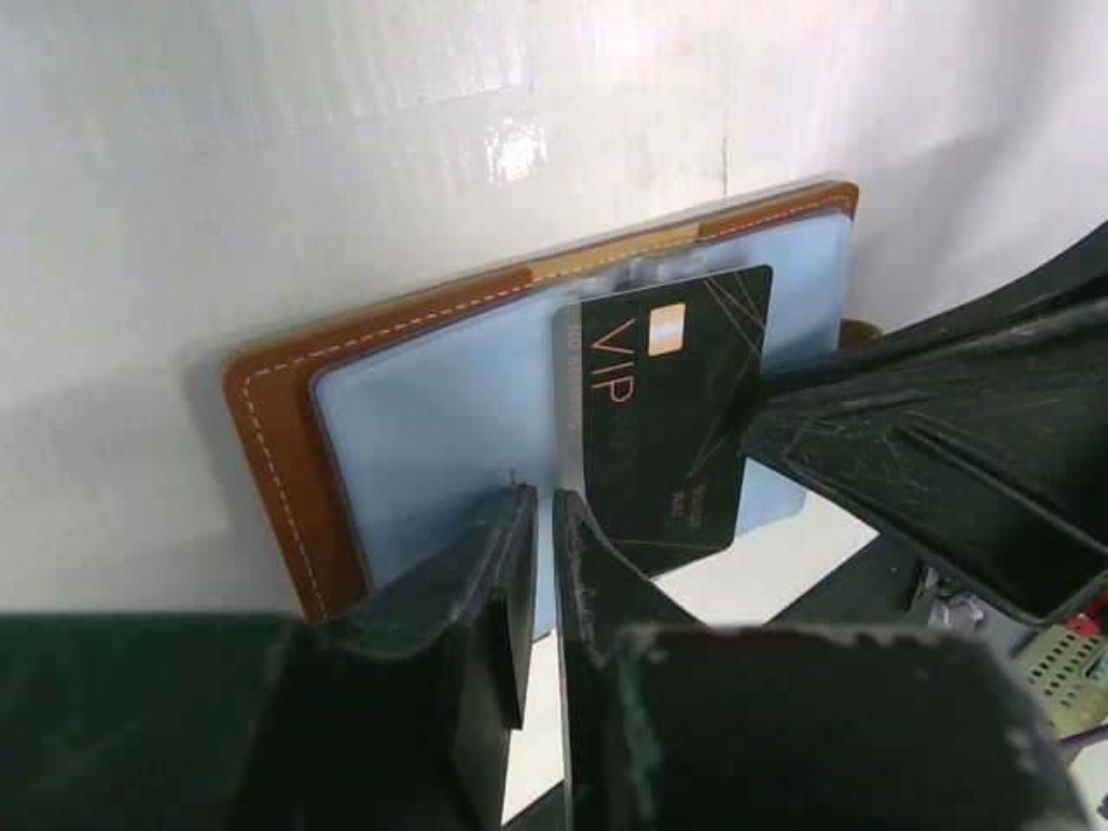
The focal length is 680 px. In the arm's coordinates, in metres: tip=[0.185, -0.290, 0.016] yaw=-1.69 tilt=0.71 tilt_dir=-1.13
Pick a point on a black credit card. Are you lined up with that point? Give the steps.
Black credit card: pixel (651, 362)
Going straight down, the gripper lands at: (522, 479)
Gap right in the picture ≈ 0.028 m
Gap up in the picture ≈ 0.026 m
Picture right, in the arm's axes = (cos(yaw), sin(yaw)) = (cos(-1.69), sin(-1.69)) = (-0.119, -0.993)
Picture up, in the arm's axes = (-sin(yaw), cos(yaw)) = (0.993, -0.119)
Move = gap right × picture right + gap up × picture up = 0.028 × (-0.119, -0.993) + 0.026 × (0.993, -0.119) = (0.022, -0.031) m
Target = tip + move = (0.185, -0.290) + (0.022, -0.031) = (0.207, -0.321) m
Length of the move = √(0.022² + (-0.031)²) = 0.038 m
Lined up (within 0.02 m)? 0.038 ≥ 0.02, so no
